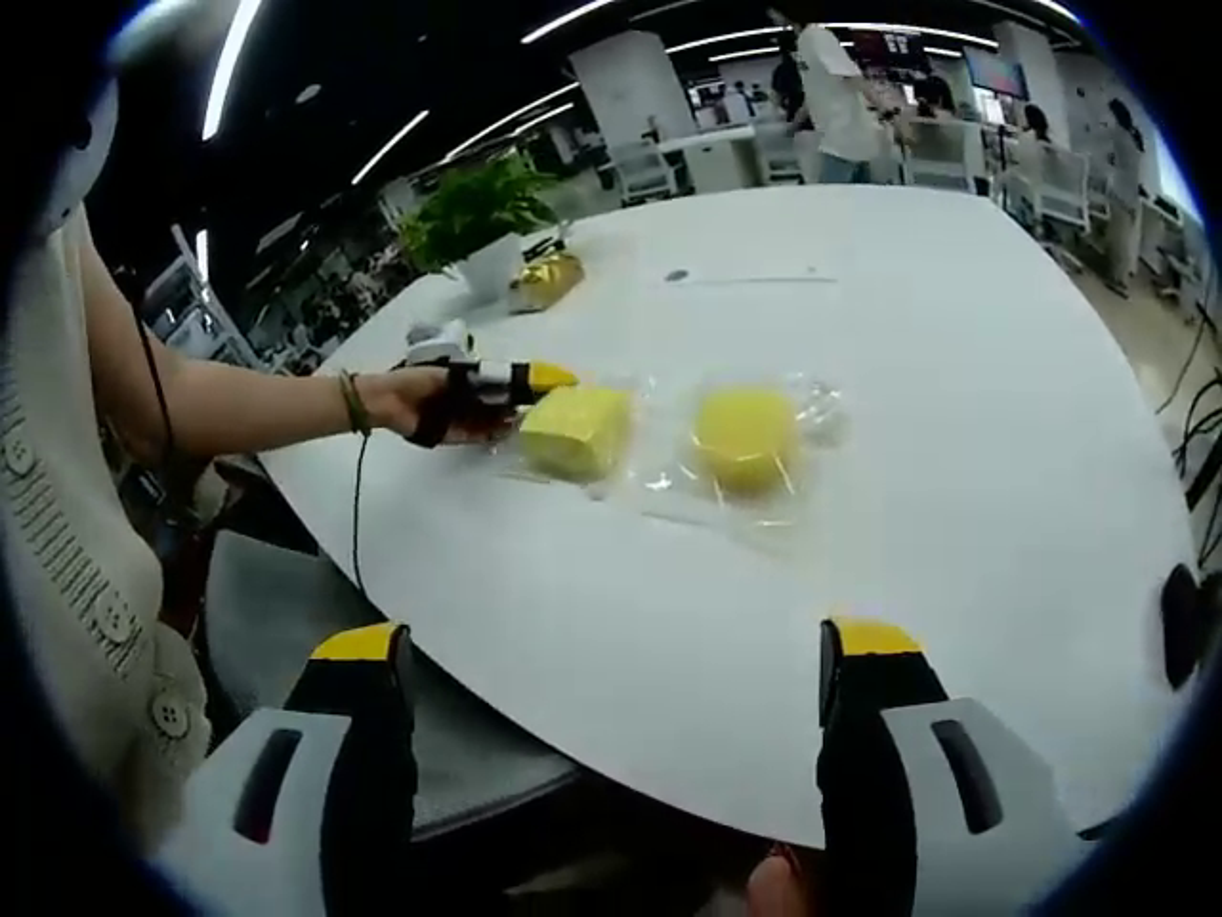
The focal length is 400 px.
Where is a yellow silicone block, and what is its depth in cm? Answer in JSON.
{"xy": [575, 434], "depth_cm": 34.5}
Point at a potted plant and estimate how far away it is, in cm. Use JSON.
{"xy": [468, 224], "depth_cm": 70.0}
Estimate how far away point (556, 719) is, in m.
0.22
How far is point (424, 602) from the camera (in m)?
0.33
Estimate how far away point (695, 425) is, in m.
0.31
